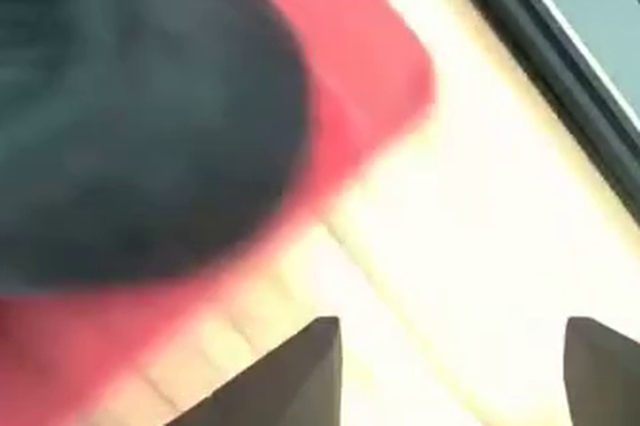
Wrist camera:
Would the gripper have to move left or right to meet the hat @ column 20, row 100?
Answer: Left
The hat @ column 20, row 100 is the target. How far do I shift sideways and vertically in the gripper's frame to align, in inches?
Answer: 4.7 inches to the left; 1.2 inches up
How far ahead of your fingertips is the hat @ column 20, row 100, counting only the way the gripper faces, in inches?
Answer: 3.1 inches
